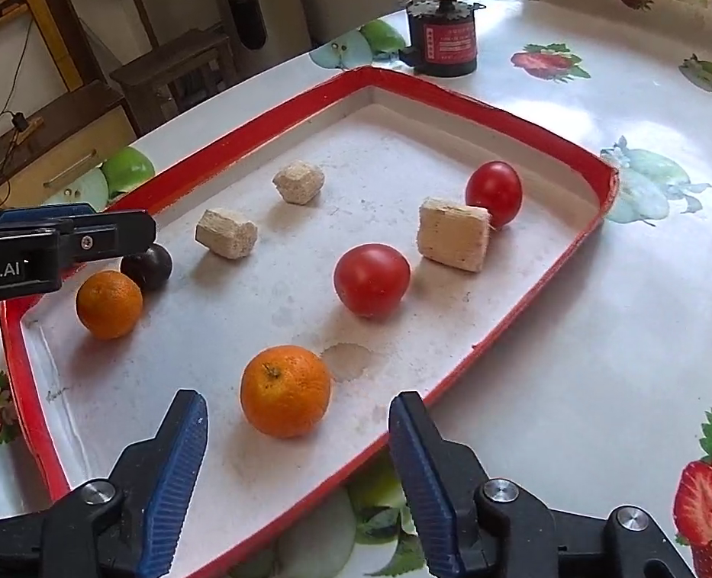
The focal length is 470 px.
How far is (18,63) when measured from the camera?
1424mm

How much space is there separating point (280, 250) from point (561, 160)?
16.9cm

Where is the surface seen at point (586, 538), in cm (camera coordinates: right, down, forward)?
(4.4, 4.5, 7.0)

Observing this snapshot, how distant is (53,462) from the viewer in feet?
0.52

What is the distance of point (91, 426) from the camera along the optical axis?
19.1 centimetres

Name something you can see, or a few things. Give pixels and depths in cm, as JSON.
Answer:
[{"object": "red tray", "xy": [384, 150], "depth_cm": 29.6}]

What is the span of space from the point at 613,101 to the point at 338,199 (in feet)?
0.81

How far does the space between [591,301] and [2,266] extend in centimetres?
23.6

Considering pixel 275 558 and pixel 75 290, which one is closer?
pixel 275 558

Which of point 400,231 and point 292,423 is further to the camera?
point 400,231

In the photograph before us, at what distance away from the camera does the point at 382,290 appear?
0.20 metres

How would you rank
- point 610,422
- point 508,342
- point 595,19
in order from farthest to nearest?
point 595,19 → point 508,342 → point 610,422

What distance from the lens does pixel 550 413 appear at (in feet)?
0.58

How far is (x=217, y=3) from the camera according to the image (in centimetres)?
172.6

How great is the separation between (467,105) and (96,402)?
27.5cm

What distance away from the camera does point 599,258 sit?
0.22m

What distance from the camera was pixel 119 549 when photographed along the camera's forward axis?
60 millimetres

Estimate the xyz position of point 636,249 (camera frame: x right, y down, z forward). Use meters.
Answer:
(0.154, -0.020, 0.223)
